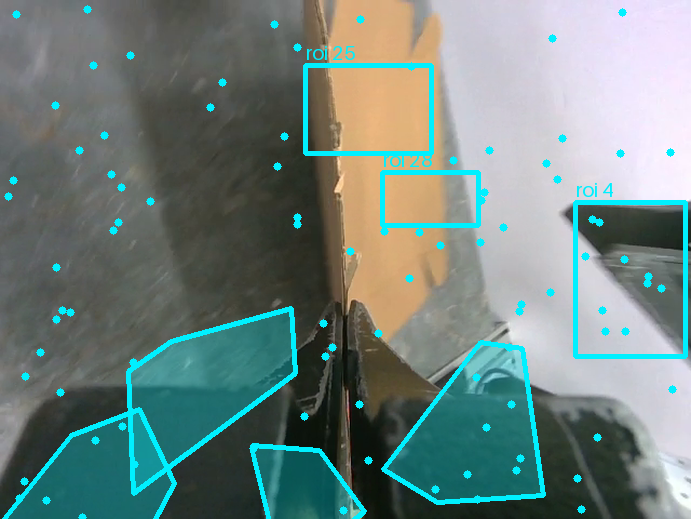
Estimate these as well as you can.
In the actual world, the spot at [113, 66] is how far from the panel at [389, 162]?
34.2 cm.
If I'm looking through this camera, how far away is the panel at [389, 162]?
56.4 cm.
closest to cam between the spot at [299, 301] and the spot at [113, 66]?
The spot at [113, 66].
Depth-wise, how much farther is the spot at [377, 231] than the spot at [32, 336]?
27.6 cm.
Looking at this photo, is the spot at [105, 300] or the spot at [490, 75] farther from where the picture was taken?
The spot at [490, 75].
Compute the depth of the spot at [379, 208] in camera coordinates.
53.1 cm.
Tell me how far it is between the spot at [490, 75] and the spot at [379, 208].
38.2 cm.
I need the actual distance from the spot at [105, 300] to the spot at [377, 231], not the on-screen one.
31.8 cm.
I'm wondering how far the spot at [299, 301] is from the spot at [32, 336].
21.3 cm.
